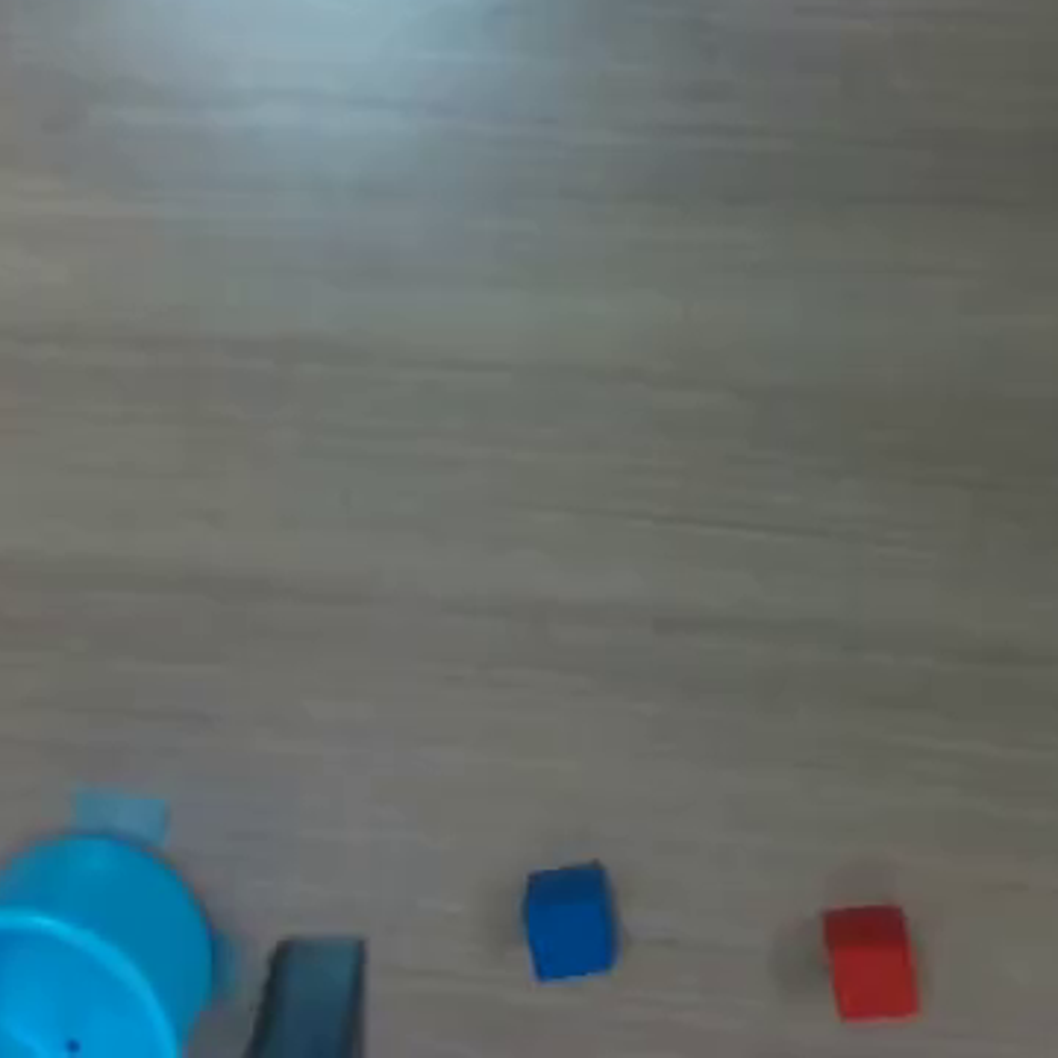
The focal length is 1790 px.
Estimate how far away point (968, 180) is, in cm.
54.9
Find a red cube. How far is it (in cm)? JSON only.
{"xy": [868, 938], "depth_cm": 57.5}
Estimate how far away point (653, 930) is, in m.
0.601
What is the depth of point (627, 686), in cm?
58.7
